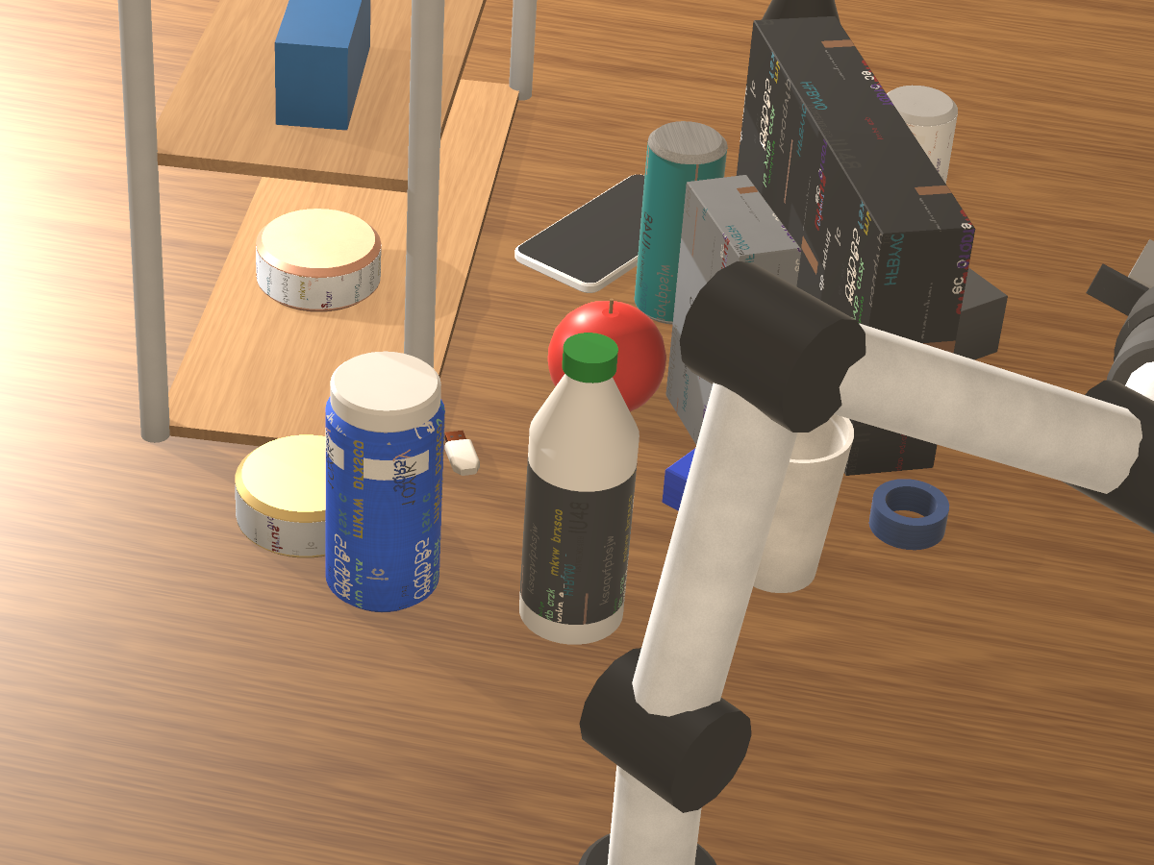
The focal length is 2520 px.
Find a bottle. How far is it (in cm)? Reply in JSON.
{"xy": [579, 500], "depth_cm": 139.5}
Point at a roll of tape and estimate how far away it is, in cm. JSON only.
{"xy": [908, 527], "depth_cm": 153.8}
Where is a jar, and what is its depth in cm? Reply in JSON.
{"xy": [384, 481], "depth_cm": 140.6}
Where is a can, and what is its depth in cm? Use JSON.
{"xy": [664, 208], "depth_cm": 168.0}
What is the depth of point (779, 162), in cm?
168.7
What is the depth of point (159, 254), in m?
1.514
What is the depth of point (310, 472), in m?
1.518
